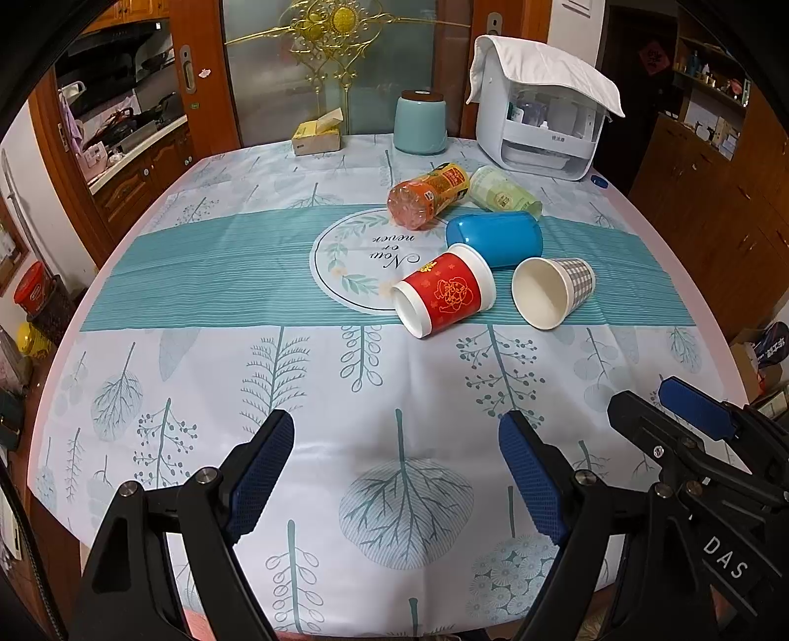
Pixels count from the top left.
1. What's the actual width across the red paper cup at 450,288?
Around 0.057m across.
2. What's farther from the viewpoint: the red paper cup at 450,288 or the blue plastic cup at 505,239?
The blue plastic cup is deeper.
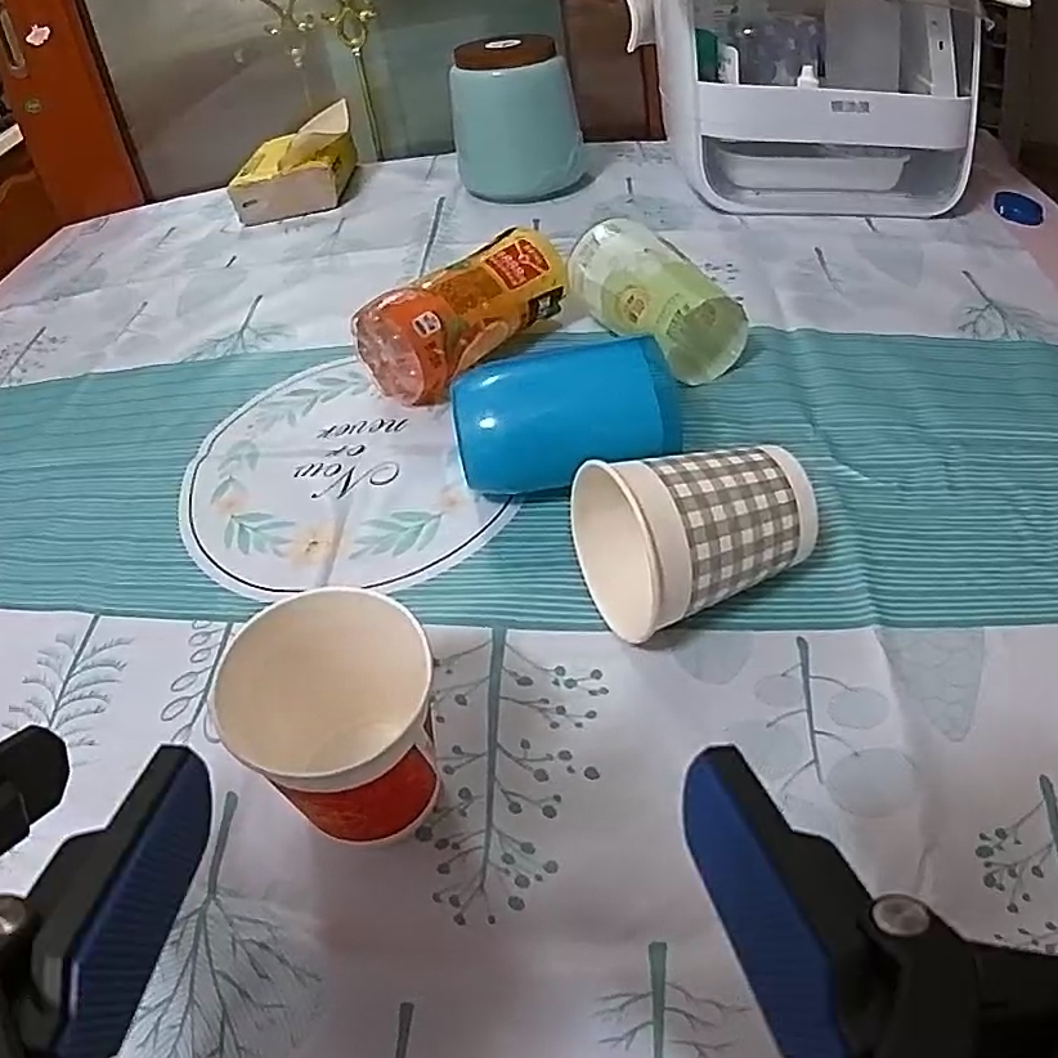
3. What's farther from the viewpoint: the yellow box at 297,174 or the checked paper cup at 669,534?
The yellow box is deeper.
